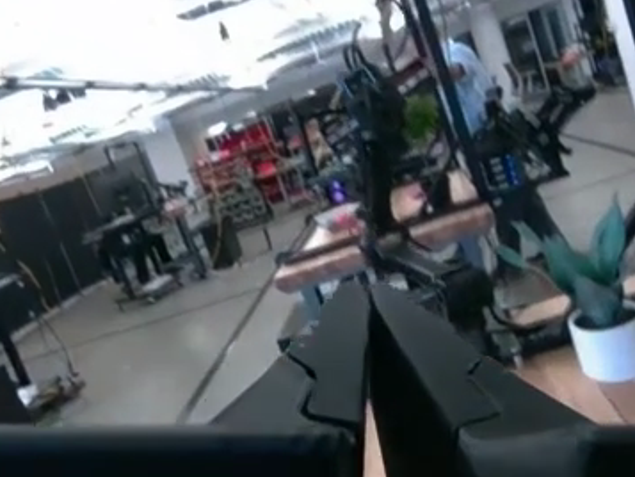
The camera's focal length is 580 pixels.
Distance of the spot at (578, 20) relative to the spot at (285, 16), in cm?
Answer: I get 260.4cm.
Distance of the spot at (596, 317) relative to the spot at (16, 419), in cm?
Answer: I get 356.8cm.
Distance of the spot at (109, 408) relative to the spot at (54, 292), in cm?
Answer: I get 179.9cm.
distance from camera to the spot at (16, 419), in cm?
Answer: Depth: 345.1cm.
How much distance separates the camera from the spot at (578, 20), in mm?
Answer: 4937mm from the camera.
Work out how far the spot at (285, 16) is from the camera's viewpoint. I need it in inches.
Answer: The camera is 203.2in from the spot at (285, 16).
